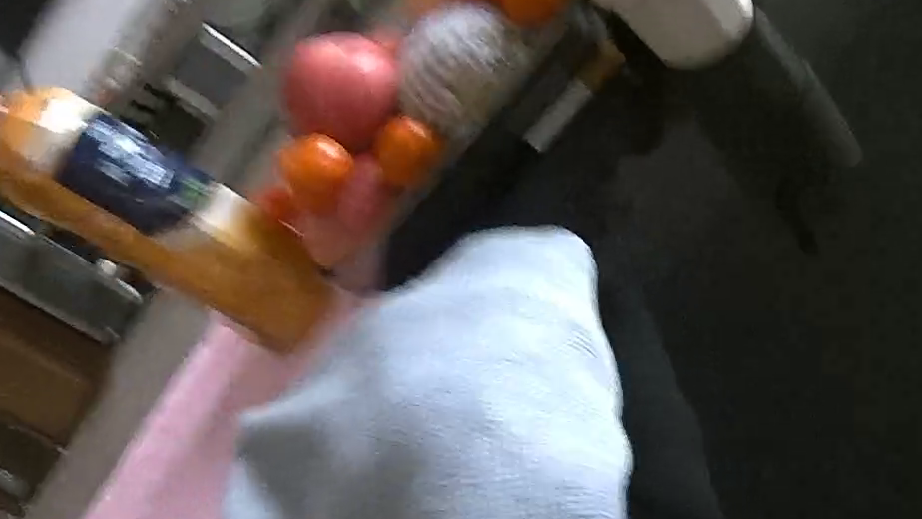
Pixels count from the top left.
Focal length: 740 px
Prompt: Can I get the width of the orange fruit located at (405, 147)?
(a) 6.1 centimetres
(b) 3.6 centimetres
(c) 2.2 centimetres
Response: (b) 3.6 centimetres

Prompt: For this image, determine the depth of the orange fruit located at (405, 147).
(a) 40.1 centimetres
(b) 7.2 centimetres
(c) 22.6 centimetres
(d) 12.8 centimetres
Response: (a) 40.1 centimetres

